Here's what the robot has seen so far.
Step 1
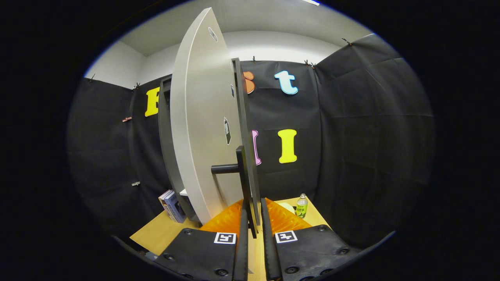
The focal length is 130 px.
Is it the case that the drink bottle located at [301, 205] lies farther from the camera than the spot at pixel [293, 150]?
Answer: no
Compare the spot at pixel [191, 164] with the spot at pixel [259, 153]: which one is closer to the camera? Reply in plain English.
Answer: Between the spot at pixel [191, 164] and the spot at pixel [259, 153], the one more in the foreground is the spot at pixel [191, 164].
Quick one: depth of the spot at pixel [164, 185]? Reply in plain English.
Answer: The spot at pixel [164, 185] lies at roughly 34.8 inches from the camera.
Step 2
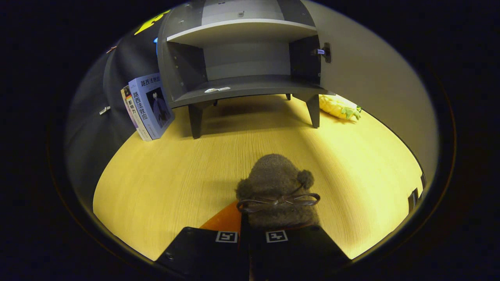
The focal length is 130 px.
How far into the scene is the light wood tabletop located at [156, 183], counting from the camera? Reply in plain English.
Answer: The picture puts the light wood tabletop located at [156, 183] at a depth of 7.9 inches.
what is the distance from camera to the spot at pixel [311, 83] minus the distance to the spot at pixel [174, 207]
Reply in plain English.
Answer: Compared with the spot at pixel [174, 207], the spot at pixel [311, 83] is farther from the lens by 4.0 inches.
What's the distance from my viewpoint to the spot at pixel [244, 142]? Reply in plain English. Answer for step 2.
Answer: The camera sees the spot at pixel [244, 142] at a depth of 11.1 inches.
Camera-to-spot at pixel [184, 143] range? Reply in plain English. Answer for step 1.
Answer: The spot at pixel [184, 143] appears at a camera distance of 3.7 inches.
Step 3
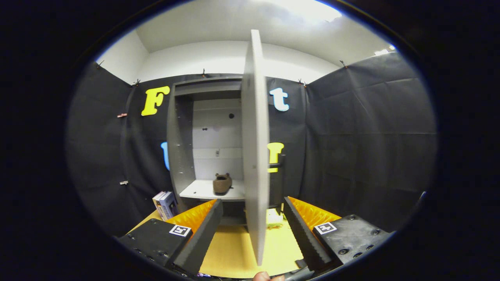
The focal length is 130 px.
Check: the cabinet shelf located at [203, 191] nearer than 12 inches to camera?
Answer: no
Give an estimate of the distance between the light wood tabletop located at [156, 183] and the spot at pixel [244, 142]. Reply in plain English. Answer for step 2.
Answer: The light wood tabletop located at [156, 183] and the spot at pixel [244, 142] are 8.8 inches apart.
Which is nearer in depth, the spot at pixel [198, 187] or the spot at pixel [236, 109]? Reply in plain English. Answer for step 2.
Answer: Of the spot at pixel [198, 187] and the spot at pixel [236, 109], the shallower in depth is the spot at pixel [198, 187].
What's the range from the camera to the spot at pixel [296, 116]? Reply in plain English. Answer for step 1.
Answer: The distance from the camera to the spot at pixel [296, 116] is 38.1 inches.
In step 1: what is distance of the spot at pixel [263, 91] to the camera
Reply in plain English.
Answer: The spot at pixel [263, 91] sits 36.5 inches from the camera.
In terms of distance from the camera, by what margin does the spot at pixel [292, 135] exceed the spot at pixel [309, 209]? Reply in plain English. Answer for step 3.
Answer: The depth offset of the spot at pixel [292, 135] relative to the spot at pixel [309, 209] is 41.0 inches.
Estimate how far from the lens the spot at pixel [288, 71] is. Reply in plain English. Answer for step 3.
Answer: From the lens, the spot at pixel [288, 71] is about 45.6 inches away.
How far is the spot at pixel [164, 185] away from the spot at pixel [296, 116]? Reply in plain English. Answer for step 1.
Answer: The spot at pixel [164, 185] and the spot at pixel [296, 116] are 51.6 inches apart.
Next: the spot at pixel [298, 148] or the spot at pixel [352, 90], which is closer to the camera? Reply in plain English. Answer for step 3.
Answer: Of the spot at pixel [298, 148] and the spot at pixel [352, 90], the one in front from the camera's view is the spot at pixel [352, 90].
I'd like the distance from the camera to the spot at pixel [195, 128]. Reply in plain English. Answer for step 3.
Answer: The camera sees the spot at pixel [195, 128] at a depth of 30.1 inches.
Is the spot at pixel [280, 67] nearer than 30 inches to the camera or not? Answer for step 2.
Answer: yes
